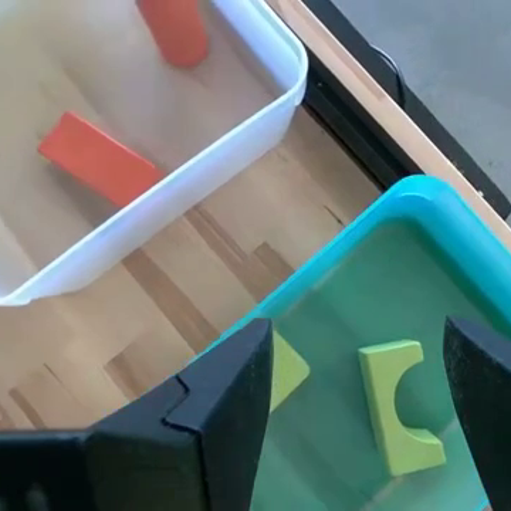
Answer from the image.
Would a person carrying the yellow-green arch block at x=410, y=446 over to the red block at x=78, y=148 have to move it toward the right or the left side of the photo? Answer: left
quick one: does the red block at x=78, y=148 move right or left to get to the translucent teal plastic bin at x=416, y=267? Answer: right
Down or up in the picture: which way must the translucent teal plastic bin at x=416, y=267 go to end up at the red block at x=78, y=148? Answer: up
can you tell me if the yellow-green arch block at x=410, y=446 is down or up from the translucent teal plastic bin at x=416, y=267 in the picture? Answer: down
